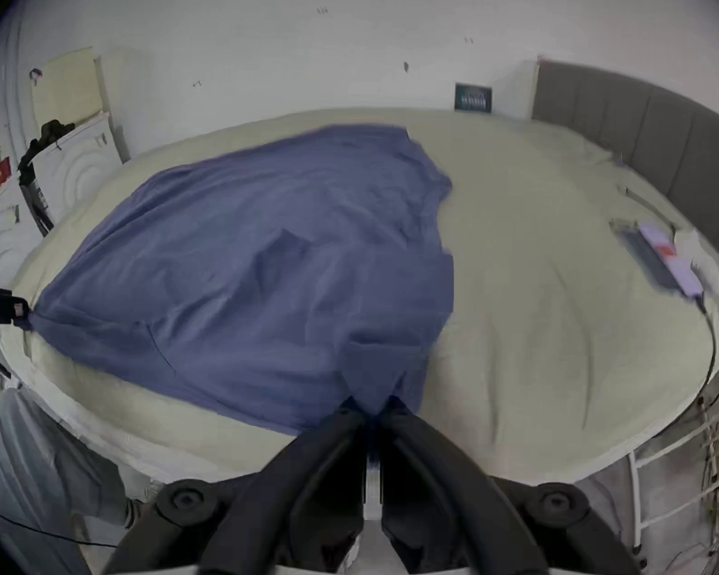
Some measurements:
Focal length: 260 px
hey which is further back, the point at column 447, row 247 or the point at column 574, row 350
The point at column 447, row 247.

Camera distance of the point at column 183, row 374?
Approximately 16 centimeters.

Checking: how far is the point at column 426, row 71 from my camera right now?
Approximately 81 centimeters.

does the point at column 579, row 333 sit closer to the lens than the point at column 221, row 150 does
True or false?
True.

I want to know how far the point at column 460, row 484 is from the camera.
Approximately 5 centimeters.

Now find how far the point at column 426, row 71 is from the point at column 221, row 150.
Approximately 89 centimeters.

